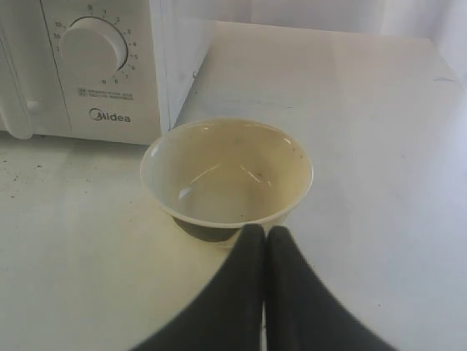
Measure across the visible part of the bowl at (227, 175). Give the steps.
True size ≈ 12.2 cm
Edge pixels: (153, 195), (306, 154)
Size in the image = √((306 − 153)² + (195 − 154)²) = 158 px
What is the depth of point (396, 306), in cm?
29.0
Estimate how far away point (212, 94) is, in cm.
50.5
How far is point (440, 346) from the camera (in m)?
0.269
